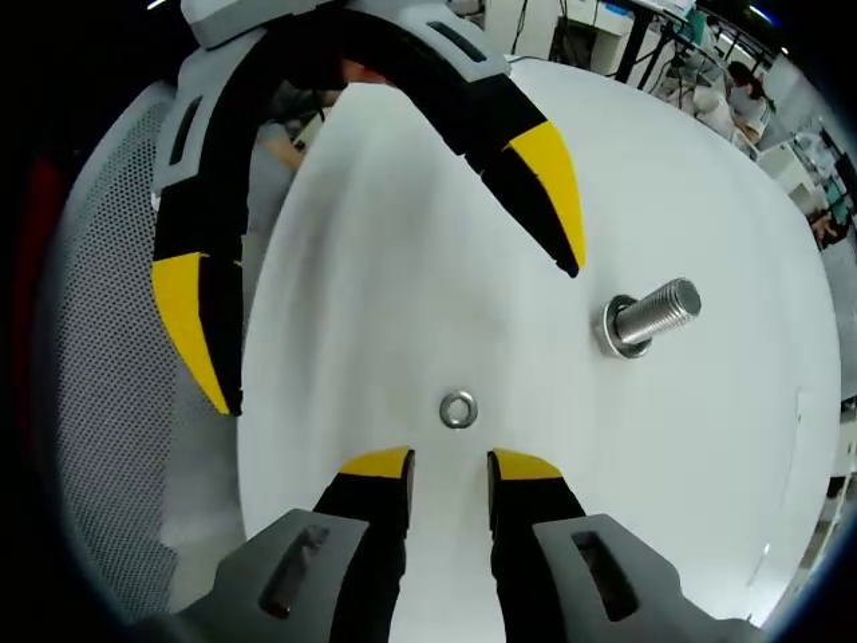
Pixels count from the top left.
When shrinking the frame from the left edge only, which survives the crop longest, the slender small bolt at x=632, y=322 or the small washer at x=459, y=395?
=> the slender small bolt
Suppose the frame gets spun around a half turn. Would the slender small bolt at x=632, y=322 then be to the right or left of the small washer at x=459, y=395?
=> left
